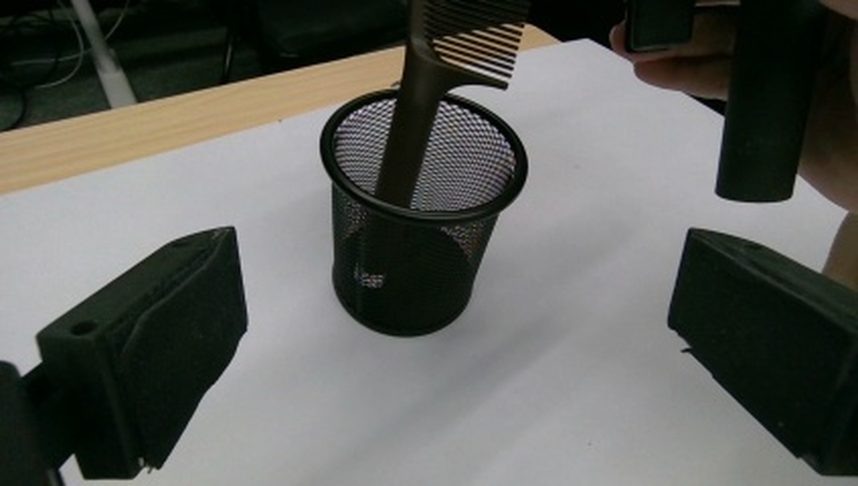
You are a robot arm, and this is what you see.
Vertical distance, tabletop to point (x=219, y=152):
0.0 centimetres
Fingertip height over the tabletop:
13.3 centimetres
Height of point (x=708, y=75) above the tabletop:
14.0 centimetres
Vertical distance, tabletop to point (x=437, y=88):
12.1 centimetres
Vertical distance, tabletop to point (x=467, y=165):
7.0 centimetres
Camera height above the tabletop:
21.8 centimetres
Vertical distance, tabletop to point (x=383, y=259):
6.2 centimetres
